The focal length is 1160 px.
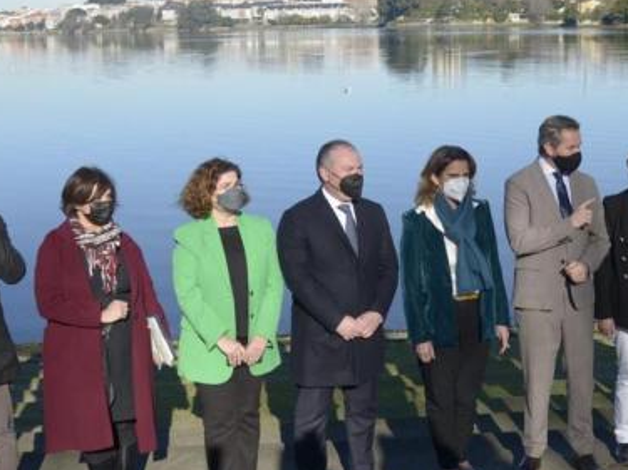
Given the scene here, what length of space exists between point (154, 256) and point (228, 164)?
17246 millimetres

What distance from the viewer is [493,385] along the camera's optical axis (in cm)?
835

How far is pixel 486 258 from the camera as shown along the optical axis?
6147mm

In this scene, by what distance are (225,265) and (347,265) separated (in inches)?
24.4

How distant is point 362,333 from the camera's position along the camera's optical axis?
5911 mm

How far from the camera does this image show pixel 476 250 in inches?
241

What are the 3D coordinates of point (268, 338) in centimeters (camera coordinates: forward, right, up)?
(593, -22, -52)

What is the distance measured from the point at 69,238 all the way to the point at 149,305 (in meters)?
0.51

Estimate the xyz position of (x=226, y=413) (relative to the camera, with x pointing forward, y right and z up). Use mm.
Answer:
(5897, -426, -896)

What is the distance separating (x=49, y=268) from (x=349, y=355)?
152 cm

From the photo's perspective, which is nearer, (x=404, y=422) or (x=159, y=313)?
(x=159, y=313)

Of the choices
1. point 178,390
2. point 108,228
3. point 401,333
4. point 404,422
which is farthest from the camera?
point 401,333

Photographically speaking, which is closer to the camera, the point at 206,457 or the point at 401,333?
the point at 206,457

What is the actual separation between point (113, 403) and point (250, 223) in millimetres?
1116

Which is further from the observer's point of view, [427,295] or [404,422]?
[404,422]

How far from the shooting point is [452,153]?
608 cm

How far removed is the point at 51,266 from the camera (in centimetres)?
577

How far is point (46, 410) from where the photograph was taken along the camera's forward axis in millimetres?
5779

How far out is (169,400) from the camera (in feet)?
27.3

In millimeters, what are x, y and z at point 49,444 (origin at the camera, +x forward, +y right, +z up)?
(5832, -1267, -1017)

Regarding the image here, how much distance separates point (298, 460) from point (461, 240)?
1411 millimetres

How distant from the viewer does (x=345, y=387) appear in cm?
612

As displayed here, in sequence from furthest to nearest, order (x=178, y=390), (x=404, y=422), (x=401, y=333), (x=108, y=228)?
(x=401, y=333)
(x=178, y=390)
(x=404, y=422)
(x=108, y=228)
